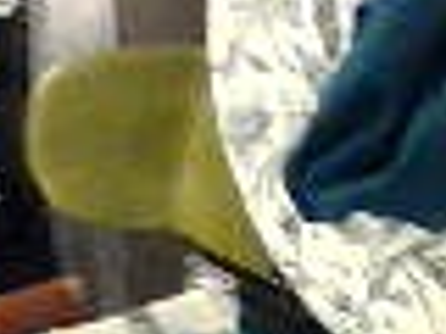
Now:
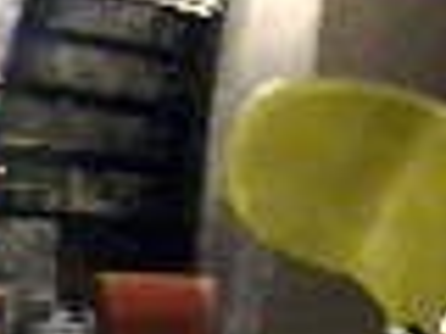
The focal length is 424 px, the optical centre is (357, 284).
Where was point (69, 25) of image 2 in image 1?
out of view
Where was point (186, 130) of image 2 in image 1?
[12, 139]
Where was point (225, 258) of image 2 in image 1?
[85, 257]
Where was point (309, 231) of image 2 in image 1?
[120, 198]
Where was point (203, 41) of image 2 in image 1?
[12, 42]
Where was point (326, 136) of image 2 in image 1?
[109, 107]
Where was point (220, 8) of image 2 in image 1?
[21, 3]
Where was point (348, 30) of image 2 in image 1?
out of view
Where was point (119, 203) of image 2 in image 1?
out of view
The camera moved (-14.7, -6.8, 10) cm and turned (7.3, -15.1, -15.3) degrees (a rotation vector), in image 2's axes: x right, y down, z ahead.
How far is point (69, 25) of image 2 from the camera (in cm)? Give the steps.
Same point in image 1: out of view, so can't triangulate
Depth: about 260.3 cm
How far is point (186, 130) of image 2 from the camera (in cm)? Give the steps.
Same point in image 1: (12, 139)
Lens distortion: too large to triangulate
Depth: about 343.9 cm
